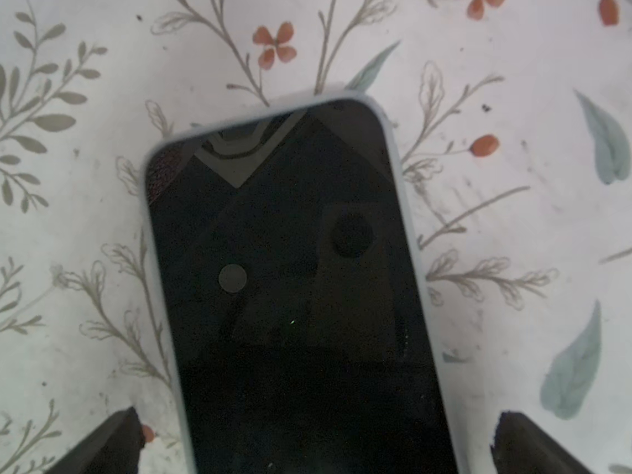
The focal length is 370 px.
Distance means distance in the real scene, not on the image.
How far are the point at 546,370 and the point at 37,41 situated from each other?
187 millimetres

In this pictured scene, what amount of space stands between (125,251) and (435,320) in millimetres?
98

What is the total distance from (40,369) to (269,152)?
0.325 feet

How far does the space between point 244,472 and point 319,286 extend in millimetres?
56

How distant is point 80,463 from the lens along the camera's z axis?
0.075m

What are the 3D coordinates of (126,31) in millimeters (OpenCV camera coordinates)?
(-62, -63, 119)

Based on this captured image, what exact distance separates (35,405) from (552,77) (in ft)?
0.614

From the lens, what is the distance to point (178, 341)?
0.376ft

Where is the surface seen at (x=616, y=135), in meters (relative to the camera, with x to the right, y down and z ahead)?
(0.087, -0.028, 0.105)

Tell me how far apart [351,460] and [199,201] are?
0.084m

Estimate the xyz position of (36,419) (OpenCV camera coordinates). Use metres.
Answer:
(-0.090, 0.055, 0.123)

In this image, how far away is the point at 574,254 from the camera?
106 mm

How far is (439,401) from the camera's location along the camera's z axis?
107mm

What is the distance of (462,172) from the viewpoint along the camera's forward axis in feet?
0.358

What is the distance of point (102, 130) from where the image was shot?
0.394ft

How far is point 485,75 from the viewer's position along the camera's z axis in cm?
10.9

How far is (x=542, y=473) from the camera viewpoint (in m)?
0.078

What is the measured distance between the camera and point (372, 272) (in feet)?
0.358
